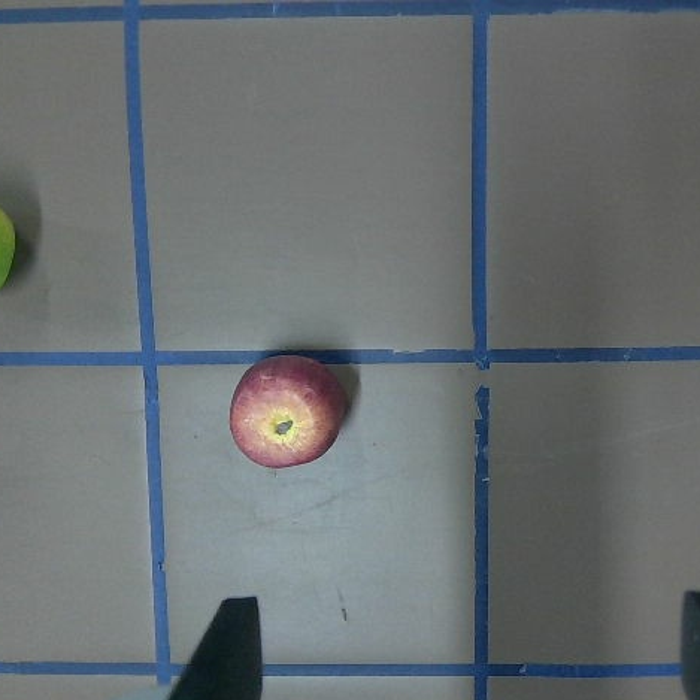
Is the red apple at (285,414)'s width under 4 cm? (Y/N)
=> N
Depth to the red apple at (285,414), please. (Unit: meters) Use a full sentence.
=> From the lens, the red apple at (285,414) is about 0.445 m away.
